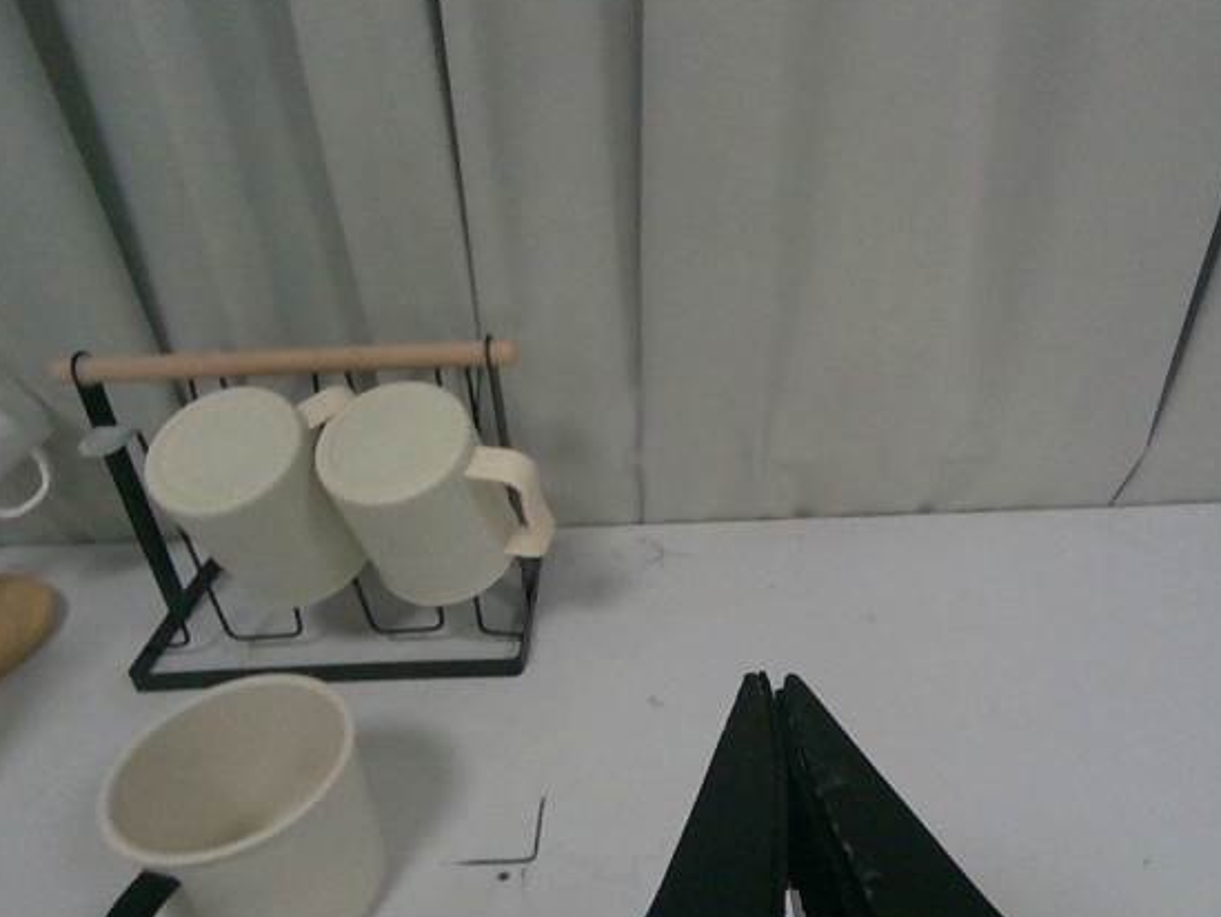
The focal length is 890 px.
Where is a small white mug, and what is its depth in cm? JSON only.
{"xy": [231, 458], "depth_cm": 41.0}
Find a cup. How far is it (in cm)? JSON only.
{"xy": [409, 471], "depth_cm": 40.6}
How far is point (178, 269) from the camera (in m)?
0.512
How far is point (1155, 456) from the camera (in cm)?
59.1
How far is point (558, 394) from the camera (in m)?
0.554
